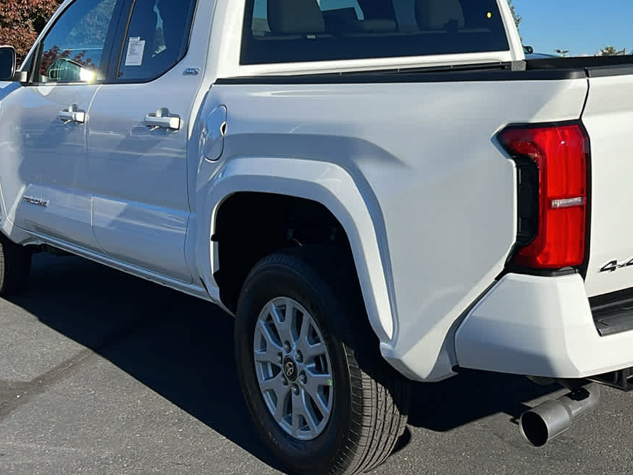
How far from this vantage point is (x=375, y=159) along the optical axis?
2794 mm

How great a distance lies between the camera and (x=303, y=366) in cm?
330

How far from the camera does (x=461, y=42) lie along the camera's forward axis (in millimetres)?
4491

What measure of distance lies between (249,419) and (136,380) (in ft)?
2.77

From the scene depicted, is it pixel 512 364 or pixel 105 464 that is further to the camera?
pixel 105 464

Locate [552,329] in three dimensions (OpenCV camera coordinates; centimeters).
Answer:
(66, 26, 241)

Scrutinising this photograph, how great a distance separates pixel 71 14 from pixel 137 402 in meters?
2.32

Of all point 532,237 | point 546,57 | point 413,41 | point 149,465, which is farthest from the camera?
point 546,57

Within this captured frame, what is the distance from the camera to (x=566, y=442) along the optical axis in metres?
3.56

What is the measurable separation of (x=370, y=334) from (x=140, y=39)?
217 centimetres

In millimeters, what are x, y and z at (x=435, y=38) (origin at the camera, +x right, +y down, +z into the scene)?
(602, -1003, 4375)

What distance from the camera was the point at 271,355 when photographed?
3.45 meters

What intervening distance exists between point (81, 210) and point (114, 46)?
0.88 m

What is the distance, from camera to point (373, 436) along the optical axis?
308 centimetres

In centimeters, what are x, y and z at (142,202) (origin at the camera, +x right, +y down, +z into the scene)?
(-80, -17, 419)

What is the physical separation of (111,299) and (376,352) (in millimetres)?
3559

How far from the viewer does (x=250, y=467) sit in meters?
3.55

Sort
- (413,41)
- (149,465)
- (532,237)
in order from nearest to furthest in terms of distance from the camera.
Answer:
(532,237) → (149,465) → (413,41)

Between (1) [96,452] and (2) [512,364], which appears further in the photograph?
(1) [96,452]

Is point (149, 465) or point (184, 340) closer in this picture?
point (149, 465)

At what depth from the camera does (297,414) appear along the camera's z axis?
3.40 meters

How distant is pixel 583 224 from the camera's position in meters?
2.40

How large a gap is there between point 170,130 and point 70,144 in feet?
3.82
